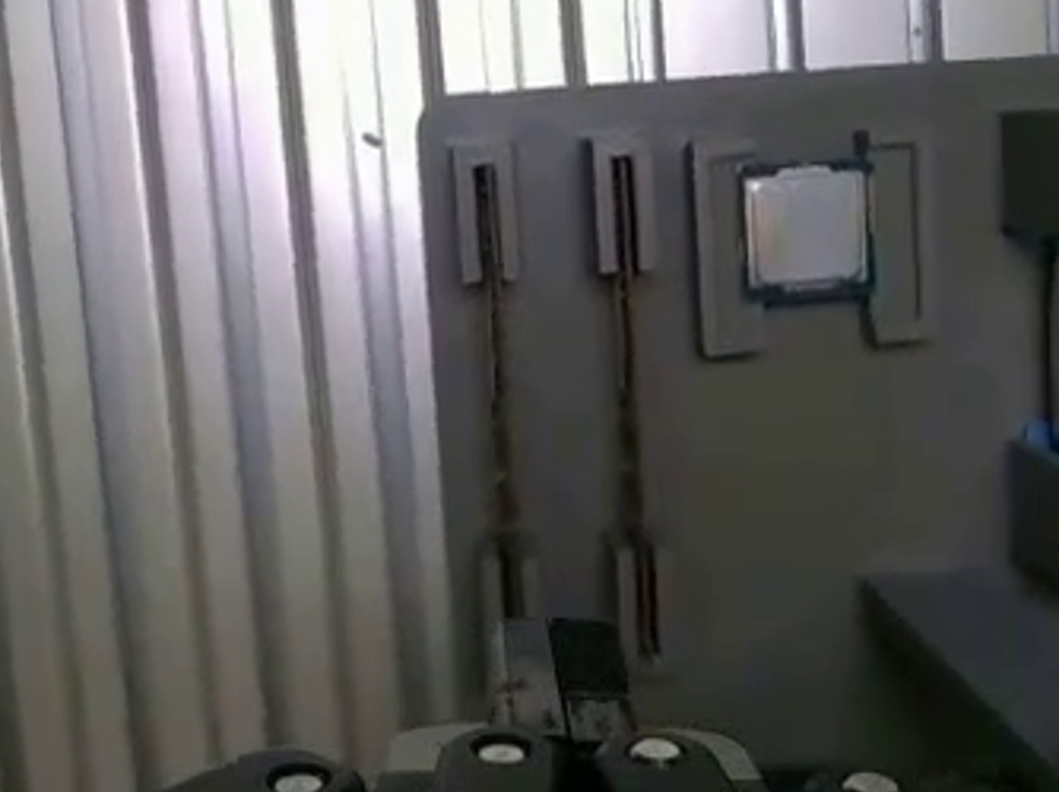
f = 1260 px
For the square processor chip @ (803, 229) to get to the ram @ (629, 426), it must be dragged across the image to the left.
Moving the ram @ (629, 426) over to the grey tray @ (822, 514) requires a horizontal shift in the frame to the right.
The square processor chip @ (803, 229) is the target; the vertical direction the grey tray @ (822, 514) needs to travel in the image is up.
